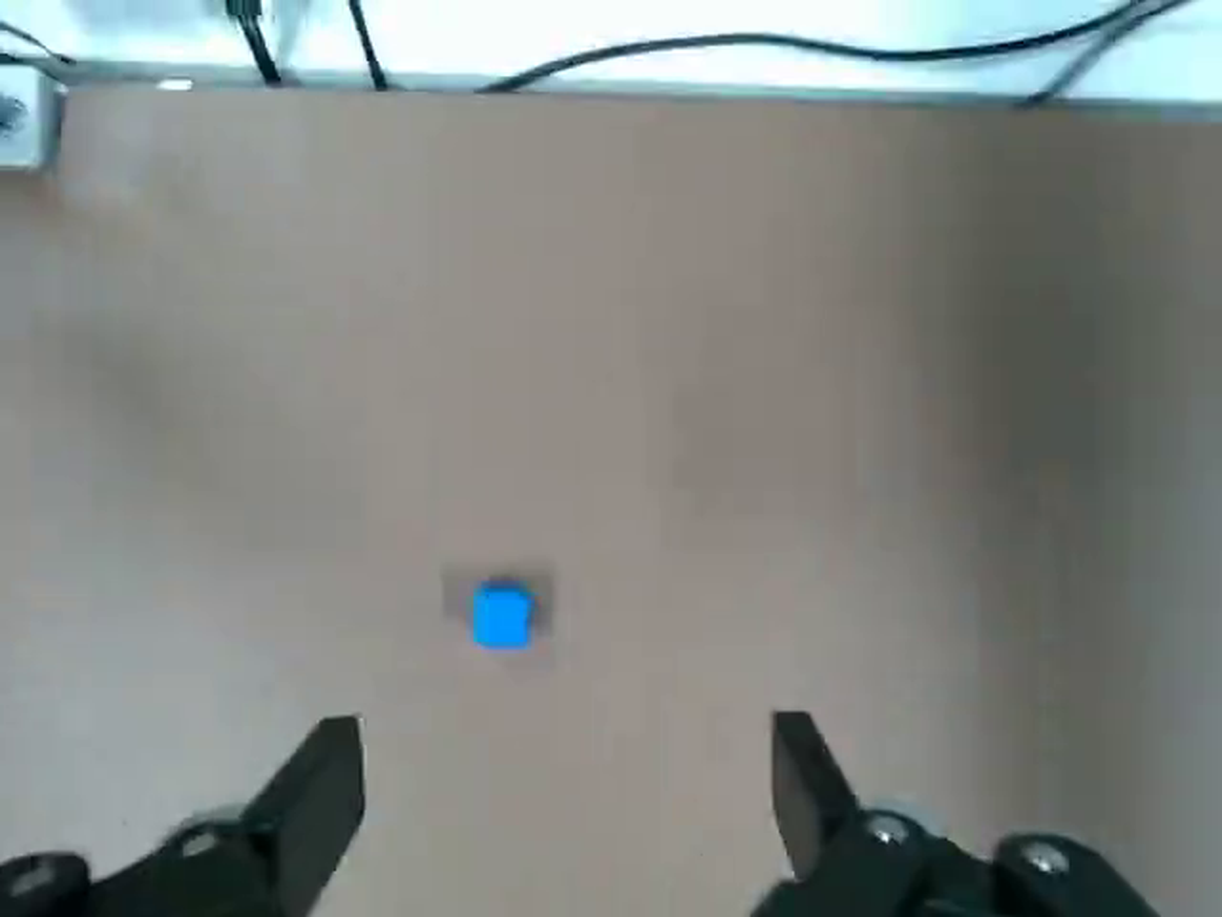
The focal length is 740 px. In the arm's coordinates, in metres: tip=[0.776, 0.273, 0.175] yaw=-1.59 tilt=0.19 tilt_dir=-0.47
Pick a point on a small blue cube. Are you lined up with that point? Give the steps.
Small blue cube: at (503, 610)
Going straight down, the gripper lands at: (563, 611)
Error right in the image ~ -0.025 m
Error up in the image ~ 0.003 m
Image right, in the arm's axes = (cos(yaw), sin(yaw)) = (cos(-1.59), sin(-1.59)) = (-0.019, -1.000)
Image up, in the arm's axes = (-sin(yaw), cos(yaw)) = (1.000, -0.019)
Move = error right * image right + error up * image up = -0.025 * (-0.019, -1.000) + 0.003 * (1.000, -0.019) = (0.003, 0.025) m
Goal = tip + move = (0.776, 0.273) + (0.003, 0.025) = (0.779, 0.298) m
Length of the move = sqrt(0.003**2 + 0.025**2) = 0.025 m
Lined up (within 0.02 m)? 0.025 >= 0.02, so no
